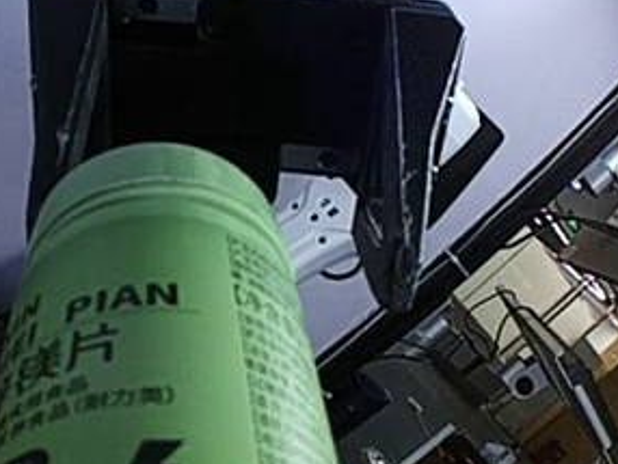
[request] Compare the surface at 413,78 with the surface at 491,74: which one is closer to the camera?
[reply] surface at 413,78
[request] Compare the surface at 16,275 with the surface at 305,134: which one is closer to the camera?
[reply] surface at 305,134
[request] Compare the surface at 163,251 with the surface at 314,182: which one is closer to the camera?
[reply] surface at 163,251
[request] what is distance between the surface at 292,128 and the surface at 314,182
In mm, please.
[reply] 339
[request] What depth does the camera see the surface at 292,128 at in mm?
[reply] 220
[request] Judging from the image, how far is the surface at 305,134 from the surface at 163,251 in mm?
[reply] 127
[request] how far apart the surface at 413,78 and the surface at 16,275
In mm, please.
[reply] 648
